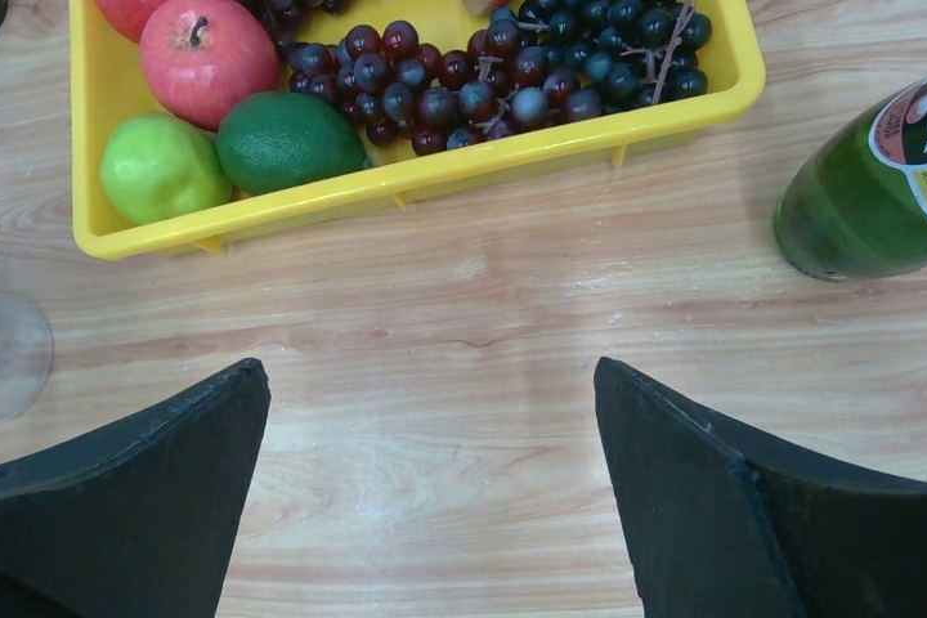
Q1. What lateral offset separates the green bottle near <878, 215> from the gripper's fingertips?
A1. The left-right offset of the green bottle near <878, 215> with respect to the end effector is 177 mm right.

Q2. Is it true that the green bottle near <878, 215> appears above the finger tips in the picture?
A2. Yes.

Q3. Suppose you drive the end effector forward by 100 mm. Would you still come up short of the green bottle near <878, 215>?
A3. no

